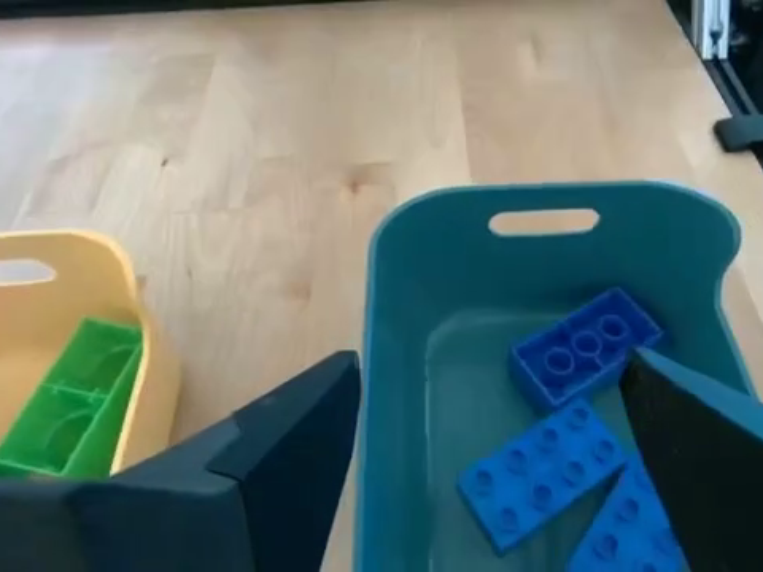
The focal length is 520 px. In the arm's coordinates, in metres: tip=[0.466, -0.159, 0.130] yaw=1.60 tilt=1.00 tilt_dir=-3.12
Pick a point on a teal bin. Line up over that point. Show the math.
Teal bin: at (474, 286)
Spot straight below the gripper: (472, 509)
Offset right in the image ≈ 0.004 m
Offset up in the image ≈ 0.100 m
Image right, in the arm's axes = (cos(yaw), sin(yaw)) = (cos(1.60), sin(1.60)) = (-0.029, 1.000)
Image up, in the arm's axes = (-sin(yaw), cos(yaw)) = (-1.000, -0.029)
Move = offset right · image right + offset up · image up = 0.004 · (-0.029, 1.000) + 0.100 · (-1.000, -0.029) = (-0.100, 0.001) m
Target = tip + move = (0.466, -0.159) + (-0.100, 0.001) = (0.366, -0.158) m
Length of the move = √((-0.100)² + 0.001²) = 0.100 m
Already lined up (within 0.02 m)? 0.100 ≥ 0.02, so no
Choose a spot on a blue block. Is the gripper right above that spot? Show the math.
Blue block: at (533, 477)
Spot straight below the gripper: (472, 509)
Offset right in the image ≈ 0.024 m
Offset up in the image ≈ 0.012 m
Image right, in the arm's axes = (cos(yaw), sin(yaw)) = (cos(1.60), sin(1.60)) = (-0.029, 1.000)
Image up, in the arm's axes = (-sin(yaw), cos(yaw)) = (-1.000, -0.029)
Move = offset right · image right + offset up · image up = 0.024 · (-0.029, 1.000) + 0.012 · (-1.000, -0.029) = (-0.013, 0.024) m
Target = tip + move = (0.466, -0.159) + (-0.013, 0.024) = (0.453, -0.135) m
Length of the move = √((-0.013)² + 0.024²) = 0.027 m
Lined up (within 0.02 m)? 0.027 ≥ 0.02, so no
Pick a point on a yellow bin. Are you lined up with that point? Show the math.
Yellow bin: at (3, 326)
Spot straight below the gripper: (472, 509)
Offset right in the image ≈ -0.213 m
Offset up in the image ≈ 0.078 m
Image right, in the arm's axes = (cos(yaw), sin(yaw)) = (cos(1.60), sin(1.60)) = (-0.029, 1.000)
Image up, in the arm's axes = (-sin(yaw), cos(yaw)) = (-1.000, -0.029)
Move = offset right · image right + offset up · image up = -0.213 · (-0.029, 1.000) + 0.078 · (-1.000, -0.029) = (-0.072, -0.215) m
Target = tip + move = (0.466, -0.159) + (-0.072, -0.215) = (0.394, -0.374) m
Length of the move = √((-0.072)² + (-0.215)²) = 0.227 m
Lined up (within 0.02 m)? 0.227 ≥ 0.02, so no
